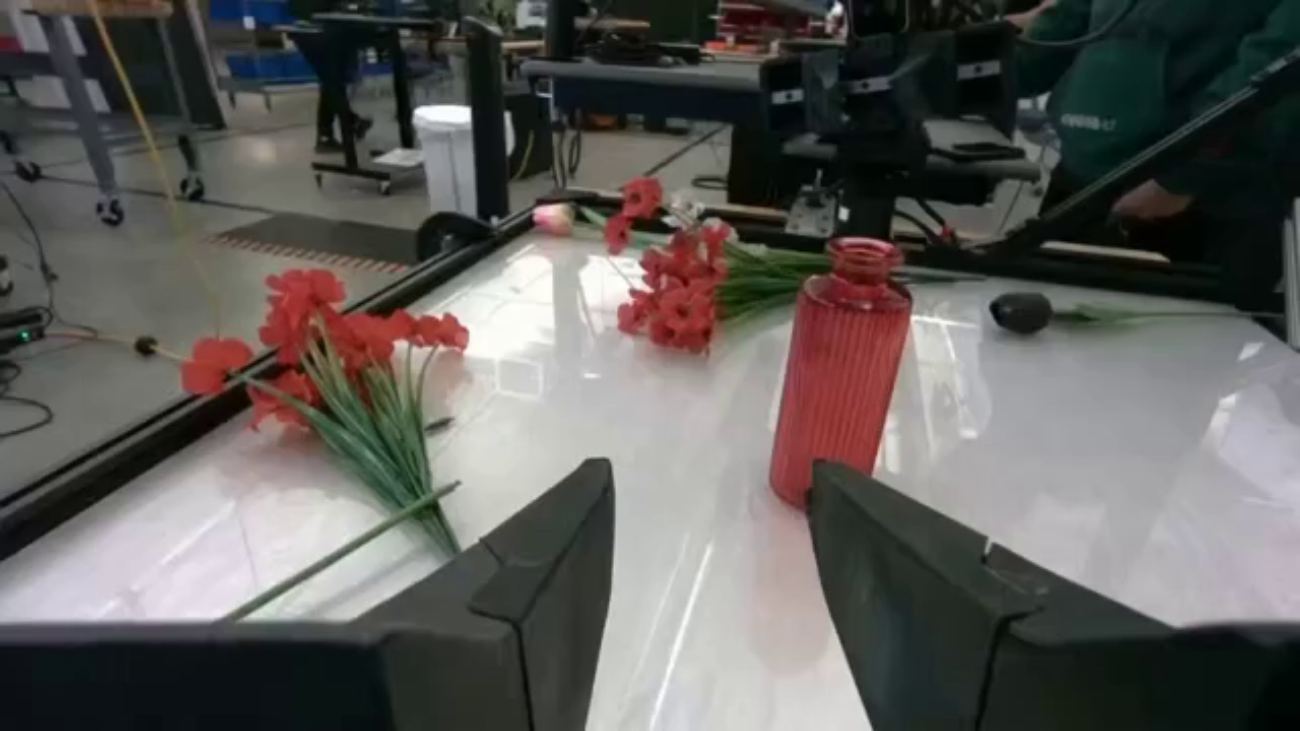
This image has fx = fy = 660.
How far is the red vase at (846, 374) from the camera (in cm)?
31.4
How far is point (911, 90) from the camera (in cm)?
47.3
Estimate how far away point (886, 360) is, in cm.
30.8
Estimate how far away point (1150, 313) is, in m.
0.608
